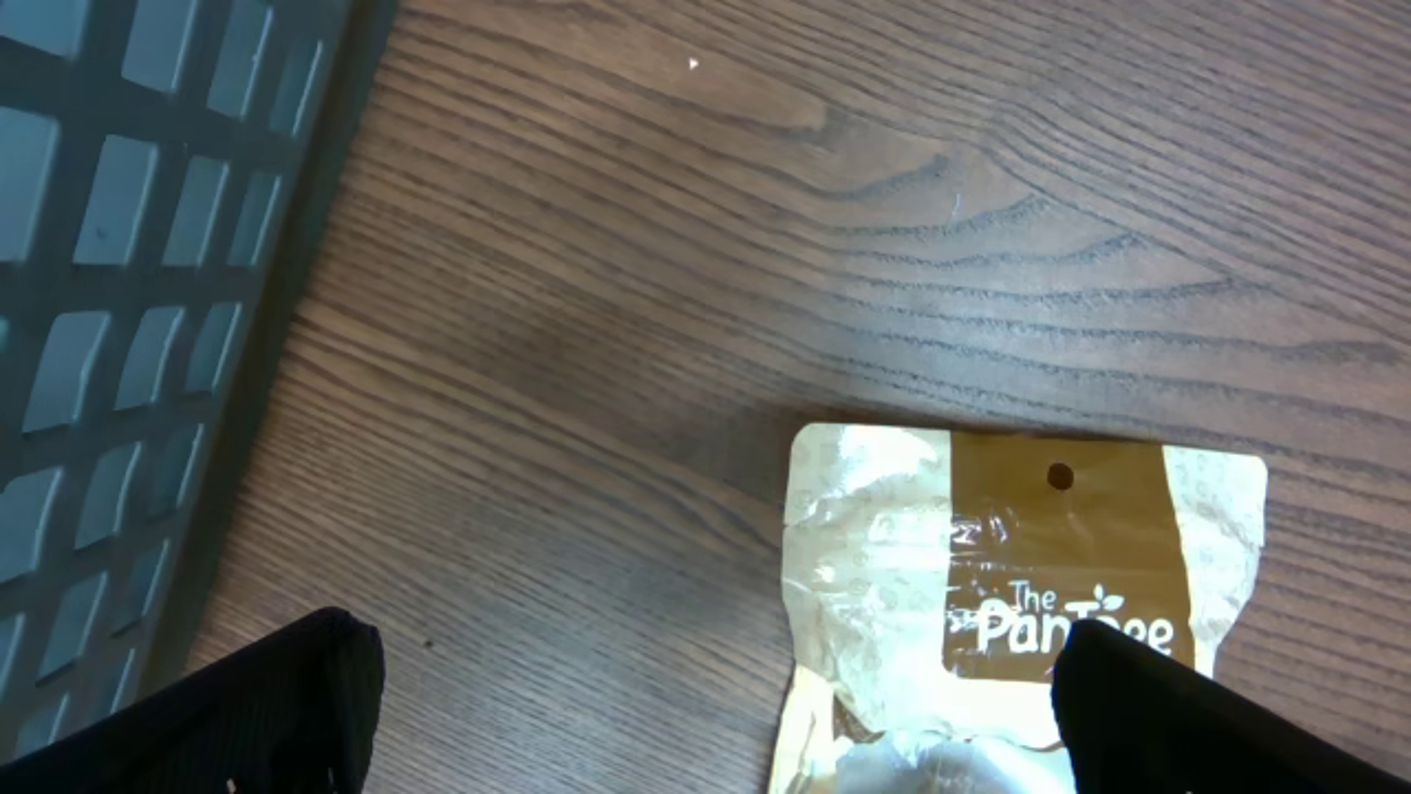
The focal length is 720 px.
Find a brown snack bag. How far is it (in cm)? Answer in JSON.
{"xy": [973, 539], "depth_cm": 18.8}
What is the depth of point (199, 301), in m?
0.178
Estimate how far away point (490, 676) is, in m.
0.253
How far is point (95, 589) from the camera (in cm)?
18.4
